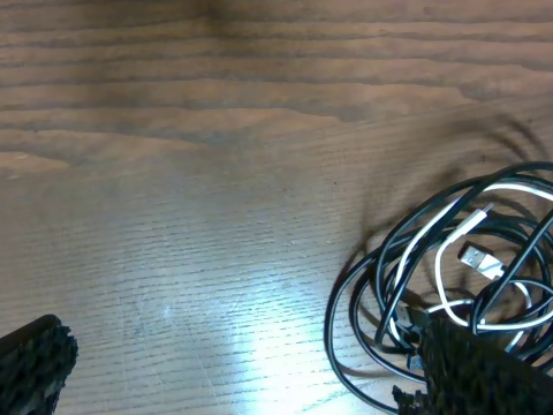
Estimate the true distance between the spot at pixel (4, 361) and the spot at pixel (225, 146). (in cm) 17 cm
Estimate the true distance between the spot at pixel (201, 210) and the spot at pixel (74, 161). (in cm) 8 cm
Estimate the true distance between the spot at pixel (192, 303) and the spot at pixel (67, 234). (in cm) 9 cm
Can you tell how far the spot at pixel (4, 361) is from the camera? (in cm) 7 cm
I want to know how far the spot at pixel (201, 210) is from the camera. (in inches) 9 in
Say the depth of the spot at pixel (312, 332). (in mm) 253 mm
